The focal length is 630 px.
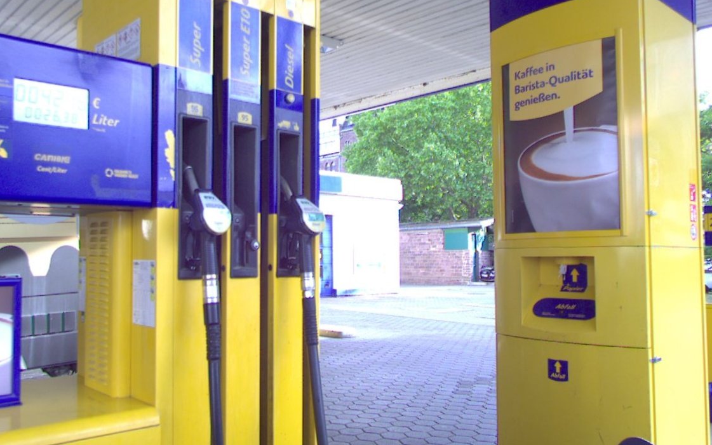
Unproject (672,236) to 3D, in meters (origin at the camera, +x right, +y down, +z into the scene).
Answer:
(1.69, 0.07, 3.65)

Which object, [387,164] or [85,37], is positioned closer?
[85,37]

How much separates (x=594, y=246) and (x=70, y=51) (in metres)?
2.99

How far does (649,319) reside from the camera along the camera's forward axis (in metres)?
17.1

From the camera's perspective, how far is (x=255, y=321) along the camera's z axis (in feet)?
33.6

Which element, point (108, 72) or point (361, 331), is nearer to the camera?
point (108, 72)

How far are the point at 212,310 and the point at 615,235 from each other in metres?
14.7

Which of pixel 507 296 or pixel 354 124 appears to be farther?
pixel 354 124

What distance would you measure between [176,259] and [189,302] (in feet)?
8.02

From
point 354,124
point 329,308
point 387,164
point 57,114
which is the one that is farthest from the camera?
point 354,124

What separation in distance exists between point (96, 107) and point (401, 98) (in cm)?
1225

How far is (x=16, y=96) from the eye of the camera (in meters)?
1.36

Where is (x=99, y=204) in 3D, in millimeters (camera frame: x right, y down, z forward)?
(-620, -42, 1463)

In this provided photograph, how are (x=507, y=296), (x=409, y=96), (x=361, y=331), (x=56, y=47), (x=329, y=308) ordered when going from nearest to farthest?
1. (x=56, y=47)
2. (x=507, y=296)
3. (x=361, y=331)
4. (x=409, y=96)
5. (x=329, y=308)

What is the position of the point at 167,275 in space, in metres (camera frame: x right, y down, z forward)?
(-6.57, 1.80, 21.33)

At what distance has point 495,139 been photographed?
403 cm

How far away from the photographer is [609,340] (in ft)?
39.6

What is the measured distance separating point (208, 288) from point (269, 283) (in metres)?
9.71

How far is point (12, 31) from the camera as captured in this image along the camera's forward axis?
4.37ft

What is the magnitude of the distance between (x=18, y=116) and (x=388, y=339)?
32.1ft

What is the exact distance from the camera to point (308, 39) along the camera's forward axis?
1.72m

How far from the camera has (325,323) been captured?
1378 cm

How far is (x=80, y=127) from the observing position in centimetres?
125
